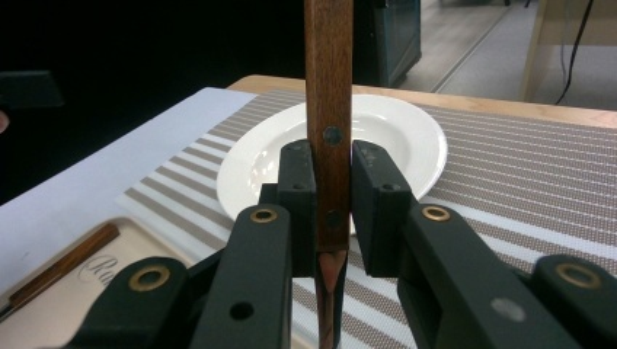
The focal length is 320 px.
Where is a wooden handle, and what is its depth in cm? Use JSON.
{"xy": [332, 185], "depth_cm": 9.5}
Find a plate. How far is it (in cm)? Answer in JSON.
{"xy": [390, 124], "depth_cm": 32.4}
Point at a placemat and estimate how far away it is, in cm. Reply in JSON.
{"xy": [527, 181], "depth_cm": 26.3}
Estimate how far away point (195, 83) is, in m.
0.985
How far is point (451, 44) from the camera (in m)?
2.307
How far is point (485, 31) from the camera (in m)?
2.354
